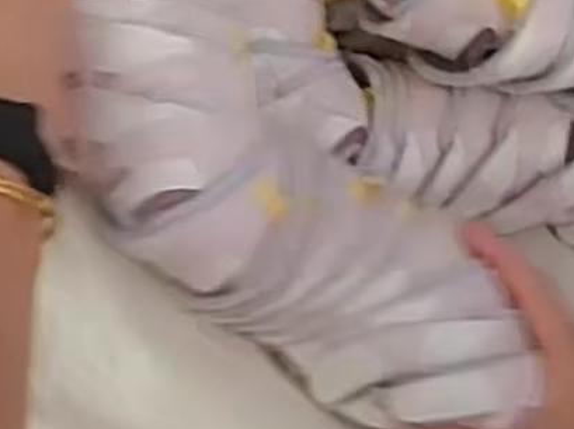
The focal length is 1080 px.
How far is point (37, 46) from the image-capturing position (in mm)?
489

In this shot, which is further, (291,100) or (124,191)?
(291,100)

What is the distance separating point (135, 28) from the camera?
484mm

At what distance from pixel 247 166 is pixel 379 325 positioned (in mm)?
93

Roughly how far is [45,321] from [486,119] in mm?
285

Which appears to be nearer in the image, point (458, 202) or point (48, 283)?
point (48, 283)

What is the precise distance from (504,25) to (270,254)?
0.214 metres

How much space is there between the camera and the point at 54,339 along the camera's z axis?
0.512m

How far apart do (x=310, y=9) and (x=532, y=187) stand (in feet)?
0.557

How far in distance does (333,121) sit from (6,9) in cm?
20.8

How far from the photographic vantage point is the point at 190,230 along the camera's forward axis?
0.476 metres

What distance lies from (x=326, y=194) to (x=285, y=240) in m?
0.030

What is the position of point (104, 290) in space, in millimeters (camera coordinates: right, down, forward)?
(-87, 36, 516)

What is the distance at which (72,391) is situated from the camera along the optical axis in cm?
51.7

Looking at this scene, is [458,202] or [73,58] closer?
[73,58]

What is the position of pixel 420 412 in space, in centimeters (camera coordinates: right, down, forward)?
(5.9, 8.8, 47.7)

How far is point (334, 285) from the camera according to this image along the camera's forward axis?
19.24 inches

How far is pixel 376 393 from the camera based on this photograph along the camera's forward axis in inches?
19.13

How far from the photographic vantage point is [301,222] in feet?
1.607

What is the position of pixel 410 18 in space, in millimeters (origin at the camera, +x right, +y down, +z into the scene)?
(70, -111, 617)

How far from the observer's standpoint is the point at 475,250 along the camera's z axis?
1.681ft
